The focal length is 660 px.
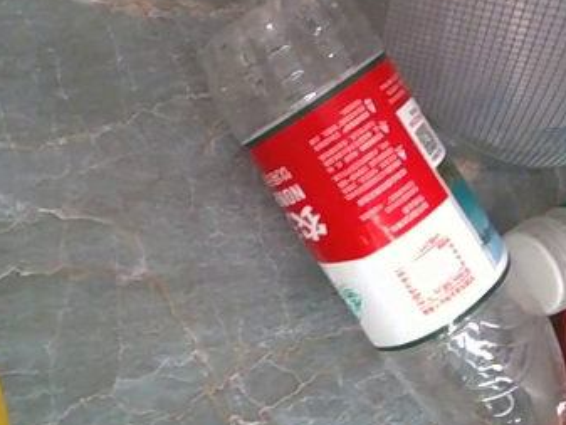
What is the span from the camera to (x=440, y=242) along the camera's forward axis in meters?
0.23

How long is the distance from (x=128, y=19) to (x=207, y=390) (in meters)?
0.14

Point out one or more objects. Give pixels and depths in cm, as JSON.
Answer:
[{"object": "red bottle", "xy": [373, 202], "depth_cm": 22.0}]

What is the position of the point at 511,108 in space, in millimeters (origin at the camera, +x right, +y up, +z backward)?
(88, 40, -247)

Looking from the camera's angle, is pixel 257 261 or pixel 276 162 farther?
pixel 257 261

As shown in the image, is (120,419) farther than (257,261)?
No

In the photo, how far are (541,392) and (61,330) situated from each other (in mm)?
172

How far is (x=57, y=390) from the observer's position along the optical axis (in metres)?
0.23

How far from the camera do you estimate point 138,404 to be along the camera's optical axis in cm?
23.9

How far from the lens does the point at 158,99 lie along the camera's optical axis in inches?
9.89

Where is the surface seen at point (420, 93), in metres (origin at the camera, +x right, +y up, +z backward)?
(0.058, 0.050, -0.272)

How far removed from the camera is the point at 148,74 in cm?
25.1

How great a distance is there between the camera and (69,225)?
0.23 metres

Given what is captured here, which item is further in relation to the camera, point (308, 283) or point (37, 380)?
point (308, 283)

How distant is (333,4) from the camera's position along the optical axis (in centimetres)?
22.3

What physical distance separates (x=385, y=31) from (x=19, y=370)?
0.18m

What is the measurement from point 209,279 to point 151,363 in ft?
0.12

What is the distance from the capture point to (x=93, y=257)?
9.33 inches
